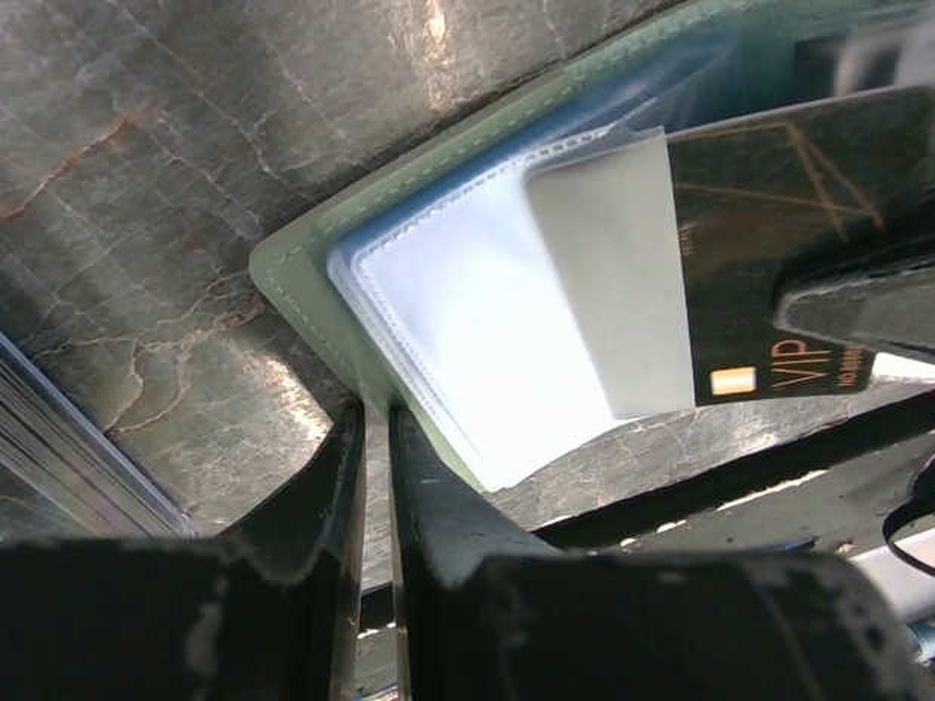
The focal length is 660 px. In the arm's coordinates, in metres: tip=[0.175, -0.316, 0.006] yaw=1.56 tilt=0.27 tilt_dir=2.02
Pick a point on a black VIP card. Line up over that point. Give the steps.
Black VIP card: at (795, 176)
Going straight down, the gripper lands at: (374, 416)
Offset right in the picture ≈ 0.061 m
Offset up in the picture ≈ 0.067 m
Picture right, in the arm's axes = (cos(yaw), sin(yaw)) = (cos(1.56), sin(1.56)) = (0.011, 1.000)
Picture up, in the arm's axes = (-sin(yaw), cos(yaw)) = (-1.000, 0.011)
Move = offset right × picture right + offset up × picture up = 0.061 × (0.011, 1.000) + 0.067 × (-1.000, 0.011) = (-0.066, 0.062) m
Target = tip + move = (0.175, -0.316) + (-0.066, 0.062) = (0.109, -0.254) m
Length of the move = √((-0.066)² + 0.062²) = 0.091 m
Lined up already (within 0.02 m)? 0.091 ≥ 0.02, so no
